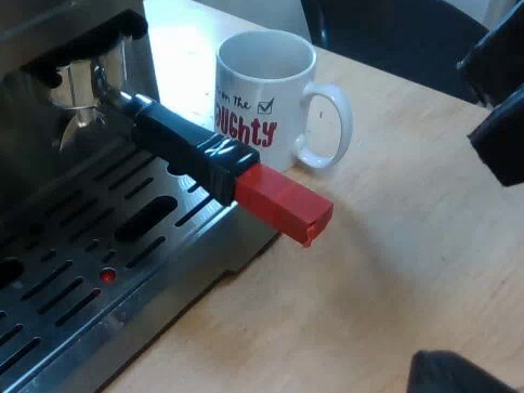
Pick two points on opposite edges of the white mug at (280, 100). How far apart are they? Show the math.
Real size ~ 10.6 cm
Edge pixels: (215, 100), (346, 100)
Apparent size = 346 - 215 = 131 px
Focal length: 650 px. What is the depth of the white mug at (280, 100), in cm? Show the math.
Distance from the camera = focal length * real size / apparent size = 650 * 10.6 / 131 = 52.6 cm
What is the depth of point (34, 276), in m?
0.417
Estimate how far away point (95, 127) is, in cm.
48.4
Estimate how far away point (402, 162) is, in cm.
58.5
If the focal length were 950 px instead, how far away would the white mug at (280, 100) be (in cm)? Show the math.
Distance from the camera = focal length * real size / apparent size = 950 * 10.6 / 131 = 76.9 cm
